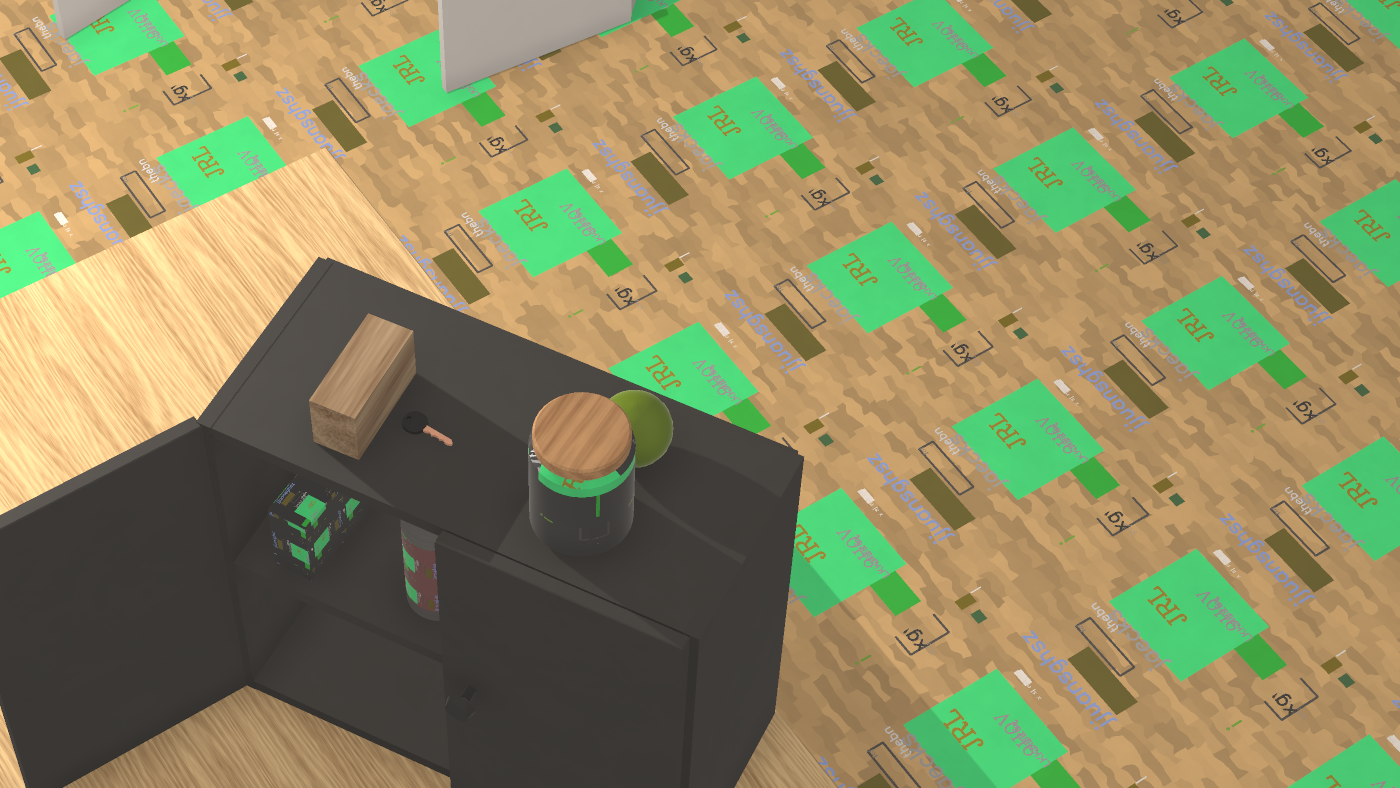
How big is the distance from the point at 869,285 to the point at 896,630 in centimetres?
56.8

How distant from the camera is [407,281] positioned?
312.6 centimetres

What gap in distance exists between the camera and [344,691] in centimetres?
279.6

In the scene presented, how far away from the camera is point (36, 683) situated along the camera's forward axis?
2582 mm

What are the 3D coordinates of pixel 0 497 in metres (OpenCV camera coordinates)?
(-0.721, 0.107, 2.935)

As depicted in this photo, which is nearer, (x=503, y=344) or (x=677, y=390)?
(x=503, y=344)

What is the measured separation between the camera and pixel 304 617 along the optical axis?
112.01 inches

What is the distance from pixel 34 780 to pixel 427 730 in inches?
14.76

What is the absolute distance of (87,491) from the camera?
7.963 feet

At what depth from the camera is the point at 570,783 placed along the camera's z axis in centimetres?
261.7

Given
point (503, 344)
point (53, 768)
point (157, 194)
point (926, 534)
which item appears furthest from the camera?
point (157, 194)

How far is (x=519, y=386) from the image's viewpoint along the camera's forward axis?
2500 mm

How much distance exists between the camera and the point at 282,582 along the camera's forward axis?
8.592 feet

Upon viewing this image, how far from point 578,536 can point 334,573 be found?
357 mm

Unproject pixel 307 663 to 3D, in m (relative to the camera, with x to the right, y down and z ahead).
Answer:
(-0.388, 0.266, 2.813)

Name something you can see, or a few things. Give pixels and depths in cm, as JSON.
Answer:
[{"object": "block", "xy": [363, 386], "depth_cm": 241.9}]

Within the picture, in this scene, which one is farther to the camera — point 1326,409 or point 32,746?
point 1326,409

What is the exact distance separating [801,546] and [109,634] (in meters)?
1.305
